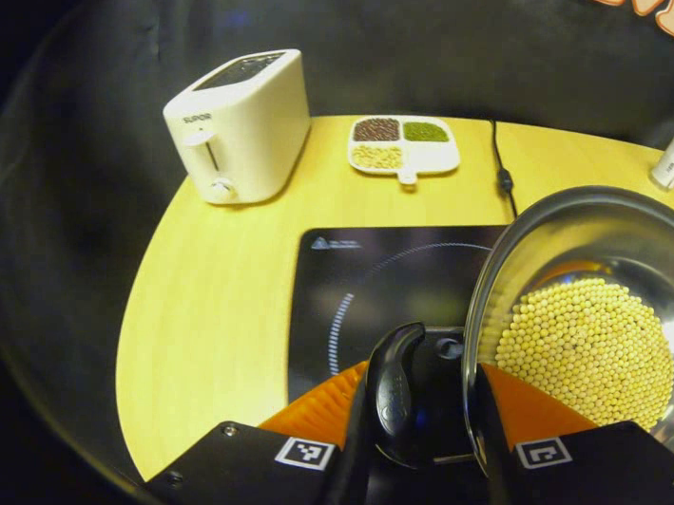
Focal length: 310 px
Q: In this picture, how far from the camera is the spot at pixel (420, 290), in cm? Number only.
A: 22.2
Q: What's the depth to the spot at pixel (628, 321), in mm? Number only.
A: 146
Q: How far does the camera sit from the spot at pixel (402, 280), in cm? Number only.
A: 23.0
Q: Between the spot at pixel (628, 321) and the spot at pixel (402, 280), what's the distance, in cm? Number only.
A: 19.0
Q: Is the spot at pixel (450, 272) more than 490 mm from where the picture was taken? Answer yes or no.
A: no
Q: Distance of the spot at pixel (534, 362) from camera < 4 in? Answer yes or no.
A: no
